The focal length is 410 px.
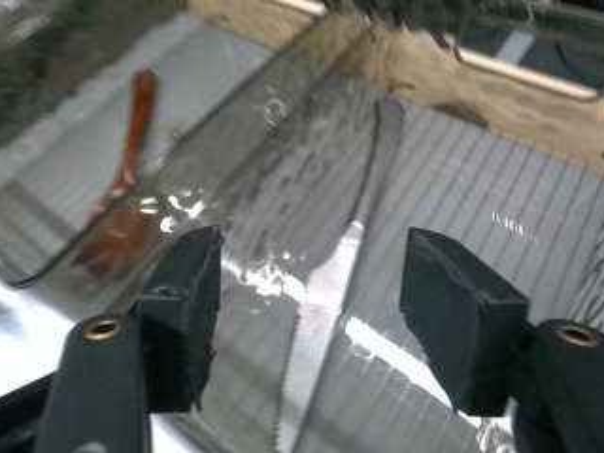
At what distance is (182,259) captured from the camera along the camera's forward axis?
83 millimetres

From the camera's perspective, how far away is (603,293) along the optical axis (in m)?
0.187

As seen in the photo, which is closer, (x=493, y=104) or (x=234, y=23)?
(x=493, y=104)

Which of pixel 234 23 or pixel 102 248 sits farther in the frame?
pixel 234 23

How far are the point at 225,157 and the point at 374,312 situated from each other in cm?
11.1

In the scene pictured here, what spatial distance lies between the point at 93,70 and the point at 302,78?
0.172 metres

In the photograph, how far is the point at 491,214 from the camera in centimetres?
24.0

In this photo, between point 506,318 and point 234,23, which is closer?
point 506,318

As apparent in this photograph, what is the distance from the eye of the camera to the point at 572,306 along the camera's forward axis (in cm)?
20.9

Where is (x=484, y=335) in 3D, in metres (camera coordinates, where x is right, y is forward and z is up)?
(0.031, 0.072, -0.018)

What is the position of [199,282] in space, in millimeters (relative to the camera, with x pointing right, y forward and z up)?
(-19, 75, -10)

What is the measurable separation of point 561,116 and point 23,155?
351 millimetres

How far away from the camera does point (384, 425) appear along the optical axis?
7.29 inches

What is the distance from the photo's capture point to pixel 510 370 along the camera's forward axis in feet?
0.241

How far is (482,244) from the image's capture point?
0.754 ft

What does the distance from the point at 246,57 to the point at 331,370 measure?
247mm

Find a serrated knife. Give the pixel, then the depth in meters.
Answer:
[335,312], 0.213 meters

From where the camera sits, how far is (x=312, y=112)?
23.3 cm
